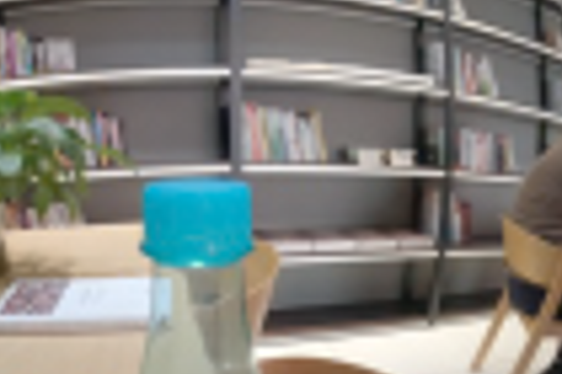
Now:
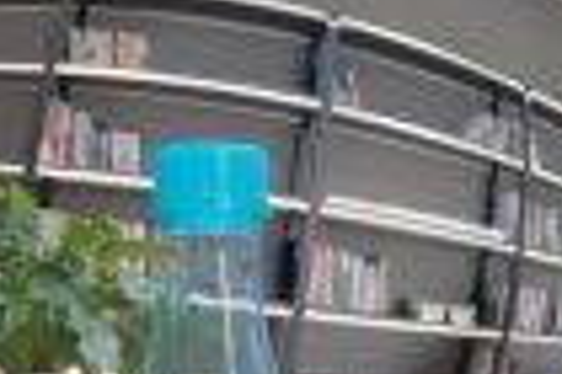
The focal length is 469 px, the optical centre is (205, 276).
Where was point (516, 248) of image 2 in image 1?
[448, 92]
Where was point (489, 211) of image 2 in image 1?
[420, 61]
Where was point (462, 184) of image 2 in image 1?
[389, 39]
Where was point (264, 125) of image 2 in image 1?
[186, 12]
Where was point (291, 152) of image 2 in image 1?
[213, 29]
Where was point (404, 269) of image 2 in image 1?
[338, 121]
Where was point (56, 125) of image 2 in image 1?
out of view
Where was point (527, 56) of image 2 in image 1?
out of view
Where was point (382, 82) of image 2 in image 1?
out of view
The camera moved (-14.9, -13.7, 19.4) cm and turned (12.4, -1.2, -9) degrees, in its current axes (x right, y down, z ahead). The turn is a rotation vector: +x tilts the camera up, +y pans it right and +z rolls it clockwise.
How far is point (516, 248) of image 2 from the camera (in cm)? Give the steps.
Match in image 1: (448, 92)
Lens distortion: too large to triangulate
Depth by eye ≈ 183.8 cm
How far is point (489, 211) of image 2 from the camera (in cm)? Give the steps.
Match in image 1: (420, 61)
Lens distortion: too large to triangulate
Depth by eye ≈ 210.9 cm
